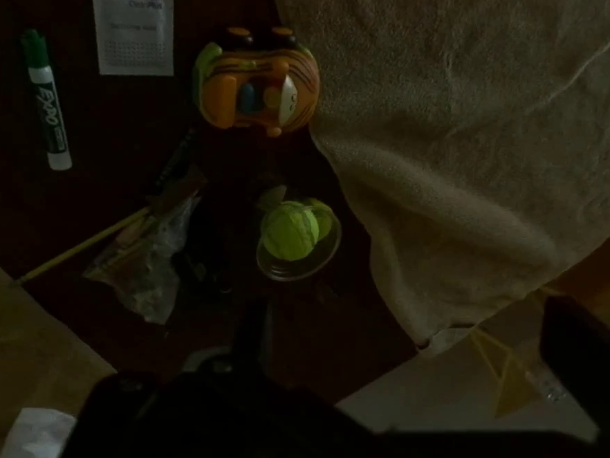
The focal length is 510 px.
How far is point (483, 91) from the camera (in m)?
0.639
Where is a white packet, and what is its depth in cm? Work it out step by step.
Location: (134, 16)
Edges: (96, 35), (172, 35)
Size in pixels = 172 − 96 = 76 px
True size ≈ 6.2 cm
Distance from the camera = focal length × true size / size in pixels = 510 × 6.2 / 76 = 41.6 cm
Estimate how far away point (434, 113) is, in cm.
61.8
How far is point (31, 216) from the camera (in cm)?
50.0
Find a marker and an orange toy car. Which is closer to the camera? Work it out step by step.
Marker: pixel (32, 40), depth ≈ 40.0 cm
Orange toy car: pixel (257, 78), depth ≈ 45.6 cm
Depths: 40.0 < 45.6
Closer: marker
